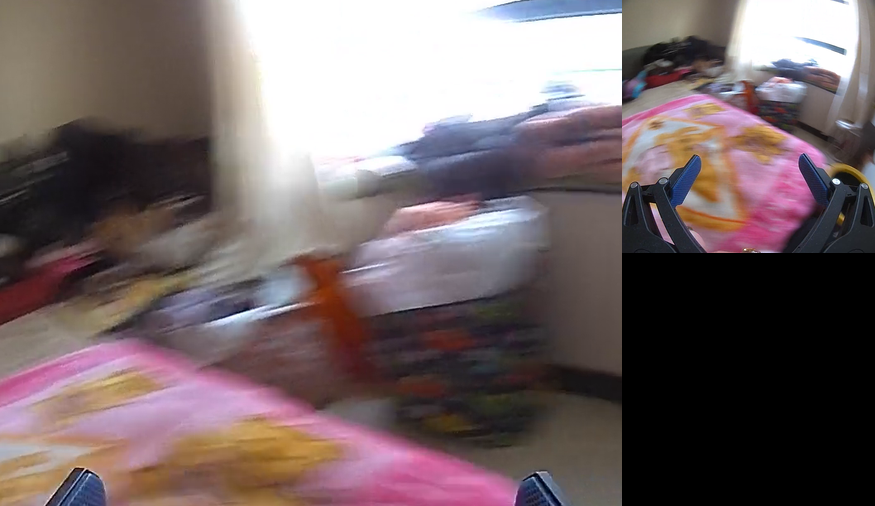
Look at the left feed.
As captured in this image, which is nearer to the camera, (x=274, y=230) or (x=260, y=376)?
(x=260, y=376)

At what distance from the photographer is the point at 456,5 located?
2.216m

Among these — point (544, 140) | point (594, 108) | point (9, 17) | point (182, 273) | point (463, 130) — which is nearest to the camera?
point (594, 108)

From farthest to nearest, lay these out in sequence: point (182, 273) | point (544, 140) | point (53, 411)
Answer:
point (182, 273)
point (544, 140)
point (53, 411)

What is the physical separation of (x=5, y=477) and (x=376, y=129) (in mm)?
2085

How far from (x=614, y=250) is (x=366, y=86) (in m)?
1.396

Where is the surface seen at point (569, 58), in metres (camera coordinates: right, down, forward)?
(1.108, -0.888, 1.905)

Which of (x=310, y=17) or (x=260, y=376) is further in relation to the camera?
(x=310, y=17)

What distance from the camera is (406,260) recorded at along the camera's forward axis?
4.116 feet

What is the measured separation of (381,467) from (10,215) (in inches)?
68.20

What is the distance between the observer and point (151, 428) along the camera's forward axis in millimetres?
570

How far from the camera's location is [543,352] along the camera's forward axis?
1318mm

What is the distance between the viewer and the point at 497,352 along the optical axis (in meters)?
1.211

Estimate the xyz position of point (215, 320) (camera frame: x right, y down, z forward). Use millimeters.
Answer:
(-289, 199, 1511)

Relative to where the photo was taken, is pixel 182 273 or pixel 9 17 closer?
pixel 182 273

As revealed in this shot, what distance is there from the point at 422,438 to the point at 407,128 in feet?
4.447

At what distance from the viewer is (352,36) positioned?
8.090 feet

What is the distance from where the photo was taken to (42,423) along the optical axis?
617 millimetres

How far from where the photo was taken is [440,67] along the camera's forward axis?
2.294 meters

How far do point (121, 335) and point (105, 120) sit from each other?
1374 millimetres

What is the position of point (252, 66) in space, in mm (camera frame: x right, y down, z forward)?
(-220, -728, 1864)

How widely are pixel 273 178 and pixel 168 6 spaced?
65.94 inches

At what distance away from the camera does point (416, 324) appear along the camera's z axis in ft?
4.202
